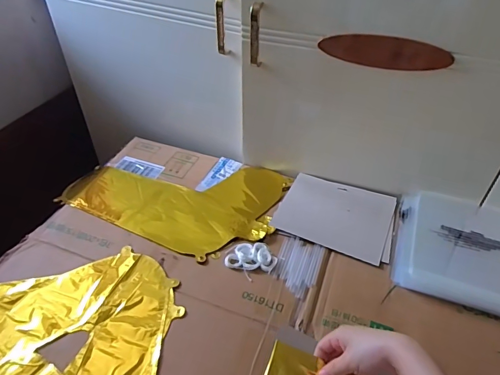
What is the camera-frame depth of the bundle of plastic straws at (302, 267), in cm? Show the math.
Edges: (315, 243), (297, 298)
Actual size across the view ≈ 9.1 cm
Apparent size = √((315 − 297)² + (298 − 243)²) = 58 px
Focal length ≈ 390 px
Depth = focal length × actual size ÷ apparent size = 390 × 9.1 ÷ 58 = 61.2 cm
